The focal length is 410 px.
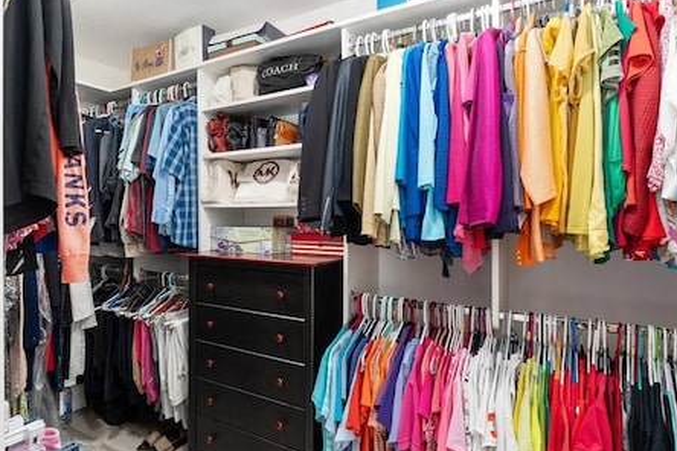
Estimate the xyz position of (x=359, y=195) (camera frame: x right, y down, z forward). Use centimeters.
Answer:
(7, -11, 157)

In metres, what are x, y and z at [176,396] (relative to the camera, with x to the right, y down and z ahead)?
(-0.90, 0.93, 2.14)

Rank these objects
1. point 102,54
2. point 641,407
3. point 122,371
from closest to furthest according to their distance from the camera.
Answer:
point 641,407 < point 122,371 < point 102,54

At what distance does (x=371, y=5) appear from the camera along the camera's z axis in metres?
2.30

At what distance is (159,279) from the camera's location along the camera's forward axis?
268 centimetres

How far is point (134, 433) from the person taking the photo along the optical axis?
249cm

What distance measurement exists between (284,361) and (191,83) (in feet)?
5.79

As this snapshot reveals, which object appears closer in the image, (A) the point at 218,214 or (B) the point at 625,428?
(B) the point at 625,428

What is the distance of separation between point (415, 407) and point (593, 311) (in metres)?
0.88

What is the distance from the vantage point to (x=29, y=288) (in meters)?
1.68

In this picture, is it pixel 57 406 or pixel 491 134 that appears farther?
pixel 57 406

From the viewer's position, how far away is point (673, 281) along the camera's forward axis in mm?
1710

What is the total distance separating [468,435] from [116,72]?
3392 millimetres

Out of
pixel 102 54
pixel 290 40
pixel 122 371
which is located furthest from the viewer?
pixel 102 54

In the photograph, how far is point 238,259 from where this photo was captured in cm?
190

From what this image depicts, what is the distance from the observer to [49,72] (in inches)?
33.5

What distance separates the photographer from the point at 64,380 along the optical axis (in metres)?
2.09

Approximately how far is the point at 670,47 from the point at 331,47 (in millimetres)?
1353

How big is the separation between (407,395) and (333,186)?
83 centimetres

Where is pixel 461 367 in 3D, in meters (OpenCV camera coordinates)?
(0.43, 0.51, 1.55)

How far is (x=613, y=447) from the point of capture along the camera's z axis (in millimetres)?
1360

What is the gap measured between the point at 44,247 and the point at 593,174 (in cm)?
155

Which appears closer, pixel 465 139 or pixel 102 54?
pixel 465 139
